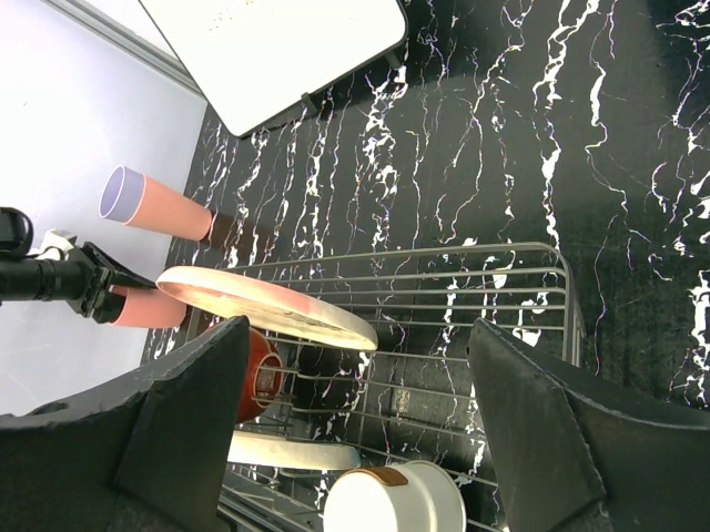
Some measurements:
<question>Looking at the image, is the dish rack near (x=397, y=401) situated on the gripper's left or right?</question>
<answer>Right</answer>
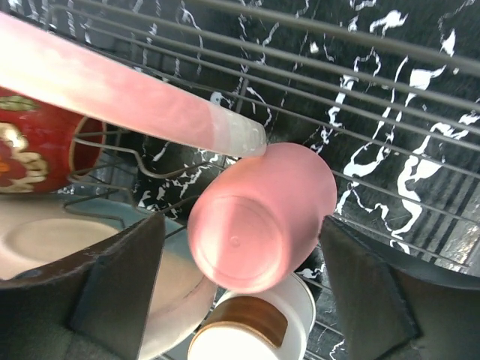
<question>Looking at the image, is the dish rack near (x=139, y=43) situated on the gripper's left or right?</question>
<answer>Left</answer>
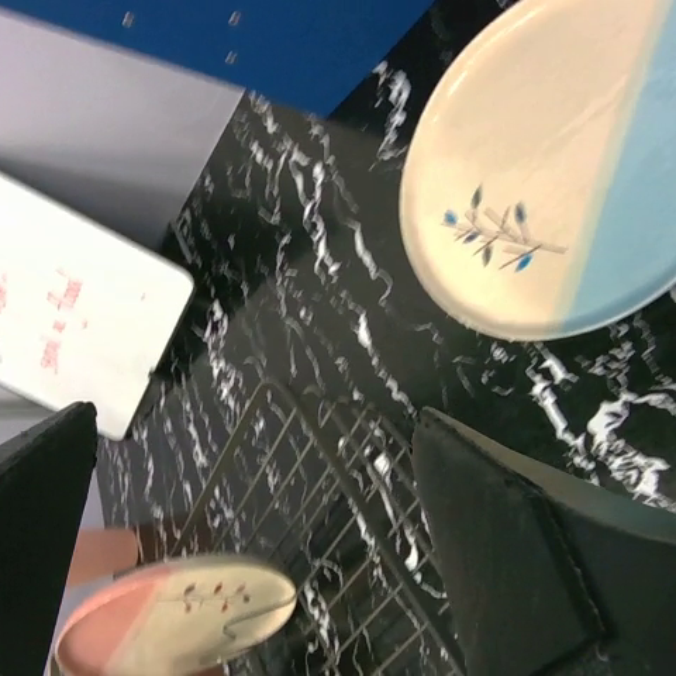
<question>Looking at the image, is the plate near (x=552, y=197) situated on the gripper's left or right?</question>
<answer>Right</answer>
